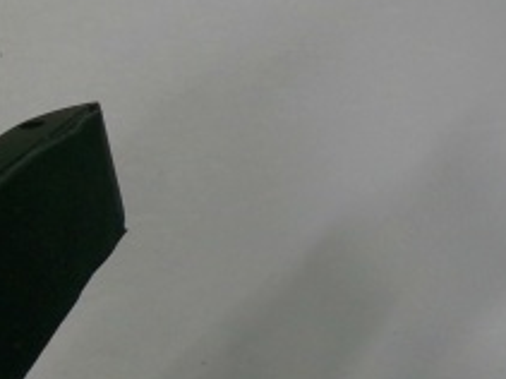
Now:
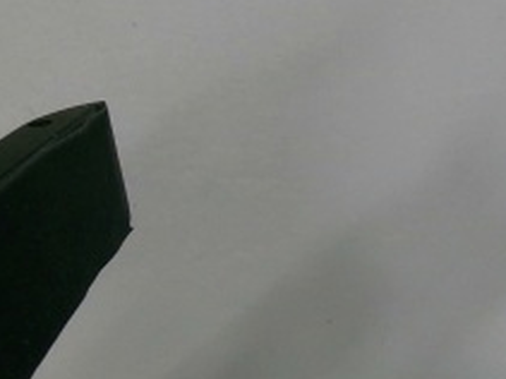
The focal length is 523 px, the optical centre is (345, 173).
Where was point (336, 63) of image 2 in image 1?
[216, 87]
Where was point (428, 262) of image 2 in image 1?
[308, 293]
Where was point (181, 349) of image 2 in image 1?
out of view
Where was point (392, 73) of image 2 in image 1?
[273, 94]
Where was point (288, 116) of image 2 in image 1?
[165, 146]
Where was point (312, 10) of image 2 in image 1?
[192, 32]
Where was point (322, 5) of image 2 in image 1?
[202, 26]
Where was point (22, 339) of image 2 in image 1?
on the gripper
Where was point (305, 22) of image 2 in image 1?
[184, 45]
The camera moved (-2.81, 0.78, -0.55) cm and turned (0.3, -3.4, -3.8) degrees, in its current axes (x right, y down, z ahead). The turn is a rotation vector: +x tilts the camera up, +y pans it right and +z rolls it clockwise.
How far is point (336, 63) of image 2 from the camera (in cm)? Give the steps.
Match in image 1: (216, 87)
Lens distortion: small
Without the rotation = (216, 87) rotated by (-0.3, 3.4, 3.8) degrees = (254, 84)
Parallax in x = 254 - 336 = -82 px
Pixels from centre = 254 - 345 = -91 px
Depth = (focal length * move right - pixels from centre * move ahead) / parallax = (523 * (-2.81) - (-91) * (-0.55)) / (-82) = (-1469.63 - 50.05) / (-82) = -1519.68 / (-82) = 18.5 cm
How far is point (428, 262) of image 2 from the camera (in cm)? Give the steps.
Match in image 1: (308, 293)
Lens distortion: small
Without the rotation = (308, 293) rotated by (-0.3, 3.4, 3.8) degrees = (331, 294)
Parallax in x = 331 - 428 = -97 px
Pixels from centre = 331 - 345 = -14 px
Depth = (focal length * move right - pixels from centre * move ahead) / parallax = (523 * (-2.81) - (-14) * (-0.55)) / (-97) = (-1469.63 - 7.7) / (-97) = -1477.33 / (-97) = 15.2 cm
